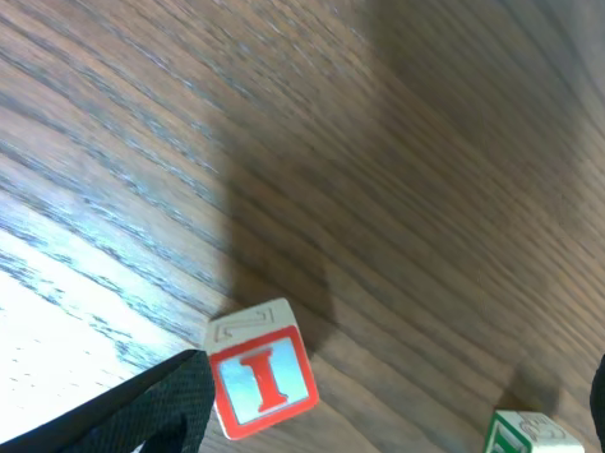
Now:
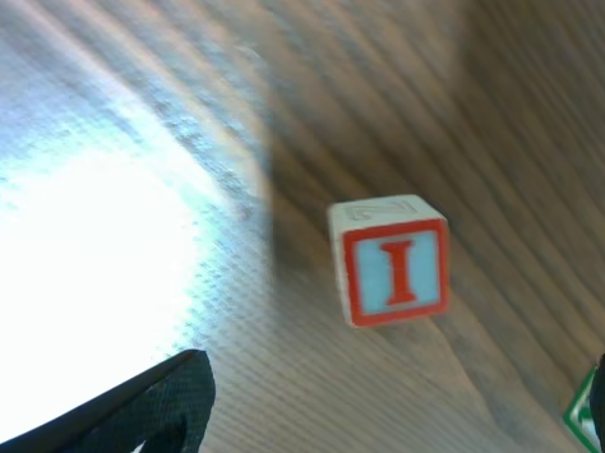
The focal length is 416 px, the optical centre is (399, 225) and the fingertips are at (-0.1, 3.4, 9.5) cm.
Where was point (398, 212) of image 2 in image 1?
[257, 325]
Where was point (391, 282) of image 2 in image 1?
[258, 391]
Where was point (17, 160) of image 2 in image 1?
out of view
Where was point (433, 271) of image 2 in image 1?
[297, 372]
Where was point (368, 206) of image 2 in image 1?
[235, 320]
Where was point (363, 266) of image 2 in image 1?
[229, 383]
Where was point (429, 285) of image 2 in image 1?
[296, 385]
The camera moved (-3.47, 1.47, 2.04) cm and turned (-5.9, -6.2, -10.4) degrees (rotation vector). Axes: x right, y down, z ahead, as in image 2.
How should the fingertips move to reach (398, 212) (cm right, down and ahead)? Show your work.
Same point in image 1: (257, 325)
Lens distortion: small
Corrected for the turn = (257, 325) rotated by (5.9, 6.2, 10.4) degrees = (296, 257)
Disparity in x = 296 − 398 = -102 px
Pixels from centre = 296 − 399 = -103 px
Depth = (focal length × move right − pixels from centre × move ahead) ÷ disparity = (416 × (-3.47) − (-103) × 2.04) ÷ (-102) = (-1443.52 − (-210.12)) ÷ (-102) = -1233.4 ÷ (-102) = 12.1 cm
Right of the camera = (x − centre x) × depth ÷ focal length = (398 − 399) × 12.1 ÷ 416 = 0.0 cm
Down from the camera = (y − centre y) × depth ÷ focal length = (212 − 225) × 12.1 ÷ 416 = -0.4 cm
Offset = (right, down, depth) − fingertips = (0.0, -0.4, 12.1) − (-0.1, 3.4, 9.5) = (0.1, -3.8, 2.6) cm
Between the fingers? no
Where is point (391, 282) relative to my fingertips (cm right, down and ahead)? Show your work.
Same point in image 1: (258, 391)
Lens distortion: small
Corrected for the turn = (258, 391) rotated by (5.9, 6.2, 10.4) degrees = (288, 317)
Disparity in x = 288 − 391 = -103 px
Pixels from centre = 288 − 399 = -111 px
Depth = (focal length × move right − pixels from centre × move ahead) ÷ disparity = (416 × (-3.47) − (-111) × 2.04) ÷ (-103) = (-1443.52 − (-226.44)) ÷ (-103) = -1217.08 ÷ (-103) = 11.8 cm
Right of the camera = (x − centre x) × depth ÷ focal length = (391 − 399) × 11.8 ÷ 416 = -0.2 cm
Down from the camera = (y − centre y) × depth ÷ focal length = (282 − 225) × 11.8 ÷ 416 = 1.6 cm
Offset = (right, down, depth) − fingertips = (-0.2, 1.6, 11.8) − (-0.1, 3.4, 9.5) = (-0.1, -1.8, 2.3) cm
Between the fingers? no
